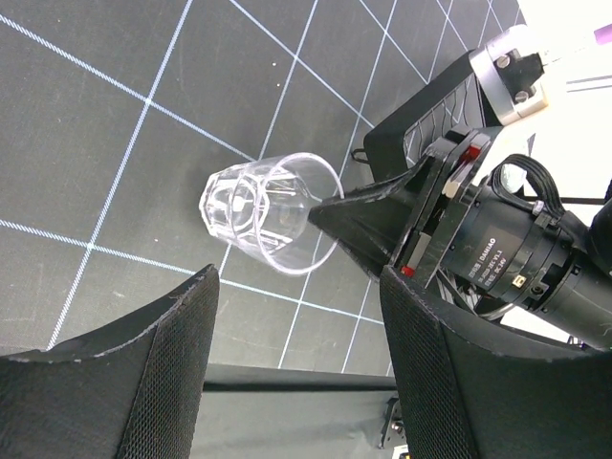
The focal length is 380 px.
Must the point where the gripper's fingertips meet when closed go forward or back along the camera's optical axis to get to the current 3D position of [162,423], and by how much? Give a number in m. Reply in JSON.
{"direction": "back", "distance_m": 0.060}

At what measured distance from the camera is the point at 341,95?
397 millimetres

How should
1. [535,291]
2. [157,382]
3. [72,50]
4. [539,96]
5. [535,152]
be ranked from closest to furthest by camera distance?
[157,382]
[539,96]
[535,291]
[72,50]
[535,152]

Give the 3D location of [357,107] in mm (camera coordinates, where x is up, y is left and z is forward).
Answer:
(138, -56, 416)

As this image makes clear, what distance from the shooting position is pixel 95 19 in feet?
0.776

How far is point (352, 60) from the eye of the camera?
1.320 ft

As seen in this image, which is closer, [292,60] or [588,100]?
[292,60]

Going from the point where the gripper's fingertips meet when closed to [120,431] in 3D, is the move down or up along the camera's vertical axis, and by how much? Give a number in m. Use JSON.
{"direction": "down", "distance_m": 0.019}

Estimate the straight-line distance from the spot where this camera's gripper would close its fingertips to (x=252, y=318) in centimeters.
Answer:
21.9

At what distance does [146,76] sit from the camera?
10.32 inches

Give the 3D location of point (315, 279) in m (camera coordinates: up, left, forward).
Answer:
(-0.052, -0.009, 0.404)

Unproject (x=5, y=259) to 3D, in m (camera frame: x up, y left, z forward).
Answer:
(-0.017, 0.179, 0.220)

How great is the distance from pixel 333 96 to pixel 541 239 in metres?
0.258

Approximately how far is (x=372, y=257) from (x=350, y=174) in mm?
186

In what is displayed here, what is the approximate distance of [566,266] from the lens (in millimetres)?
193

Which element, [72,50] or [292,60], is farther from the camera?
[292,60]

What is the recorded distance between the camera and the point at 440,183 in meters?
0.196

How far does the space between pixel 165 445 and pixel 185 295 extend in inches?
1.55

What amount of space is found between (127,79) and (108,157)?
5.5cm

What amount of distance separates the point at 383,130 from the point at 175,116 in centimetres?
20.6

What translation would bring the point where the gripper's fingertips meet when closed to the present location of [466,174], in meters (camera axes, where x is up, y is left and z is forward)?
(0.047, -0.084, 0.040)

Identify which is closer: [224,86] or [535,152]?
[224,86]

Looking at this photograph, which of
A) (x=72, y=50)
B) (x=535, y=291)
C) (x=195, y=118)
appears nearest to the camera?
(x=535, y=291)

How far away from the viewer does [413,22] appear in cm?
47.0

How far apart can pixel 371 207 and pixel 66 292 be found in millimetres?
207

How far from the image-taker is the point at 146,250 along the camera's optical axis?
277 mm

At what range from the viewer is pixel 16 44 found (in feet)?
0.696
